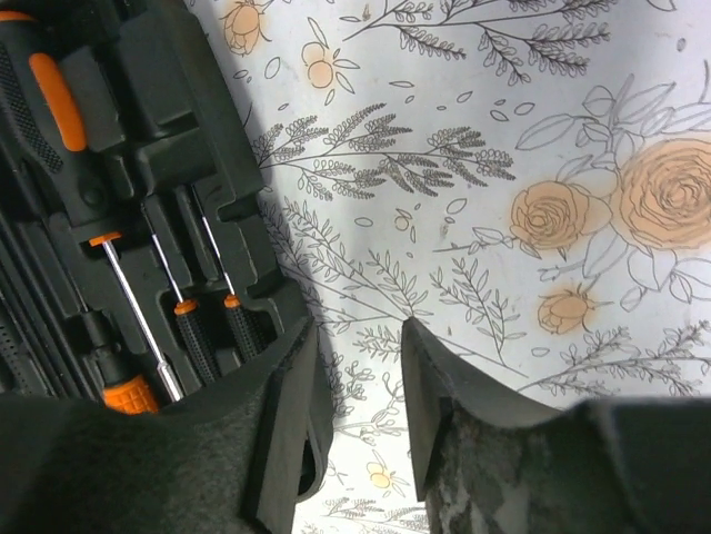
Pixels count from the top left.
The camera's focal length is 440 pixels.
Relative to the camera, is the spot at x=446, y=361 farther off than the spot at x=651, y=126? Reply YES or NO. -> NO
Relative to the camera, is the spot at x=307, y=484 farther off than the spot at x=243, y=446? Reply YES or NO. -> YES
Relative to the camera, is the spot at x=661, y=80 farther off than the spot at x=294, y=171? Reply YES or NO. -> NO
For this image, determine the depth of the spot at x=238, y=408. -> 7.2 centimetres
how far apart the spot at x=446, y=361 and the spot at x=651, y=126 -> 11.2 centimetres
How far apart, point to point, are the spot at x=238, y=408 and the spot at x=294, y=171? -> 13.5 centimetres
